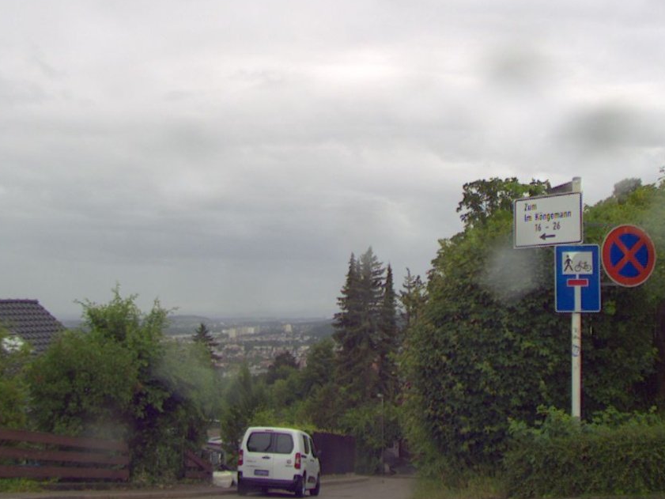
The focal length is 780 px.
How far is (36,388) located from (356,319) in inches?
2115

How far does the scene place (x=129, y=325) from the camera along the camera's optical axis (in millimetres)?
18966

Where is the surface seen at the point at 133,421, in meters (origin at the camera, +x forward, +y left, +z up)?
(18.79, 4.90, -4.04)

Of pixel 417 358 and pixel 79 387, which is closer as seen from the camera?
pixel 417 358

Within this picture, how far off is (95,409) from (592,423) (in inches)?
445

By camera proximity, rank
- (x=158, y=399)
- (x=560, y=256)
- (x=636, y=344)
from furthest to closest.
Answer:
1. (x=158, y=399)
2. (x=636, y=344)
3. (x=560, y=256)

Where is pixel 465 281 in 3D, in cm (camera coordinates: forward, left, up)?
(882, -146, -34)

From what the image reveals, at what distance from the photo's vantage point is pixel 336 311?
229ft

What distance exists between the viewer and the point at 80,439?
50.0 ft

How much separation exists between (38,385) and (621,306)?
39.0 feet

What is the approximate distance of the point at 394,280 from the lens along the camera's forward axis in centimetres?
7152

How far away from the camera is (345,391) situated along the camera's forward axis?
214ft

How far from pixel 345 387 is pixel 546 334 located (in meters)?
58.4

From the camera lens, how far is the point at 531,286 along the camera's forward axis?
820 cm

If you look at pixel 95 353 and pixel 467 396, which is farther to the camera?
pixel 95 353

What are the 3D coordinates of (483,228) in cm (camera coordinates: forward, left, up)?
(984, -184, 25)

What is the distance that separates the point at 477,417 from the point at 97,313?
13598mm

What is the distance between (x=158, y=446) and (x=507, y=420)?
15568 millimetres

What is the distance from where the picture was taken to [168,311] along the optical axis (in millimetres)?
19305

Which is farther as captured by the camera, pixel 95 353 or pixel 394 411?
pixel 95 353

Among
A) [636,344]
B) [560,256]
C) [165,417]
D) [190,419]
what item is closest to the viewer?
[560,256]

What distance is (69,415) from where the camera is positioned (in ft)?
51.5

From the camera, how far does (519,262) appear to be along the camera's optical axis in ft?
28.3
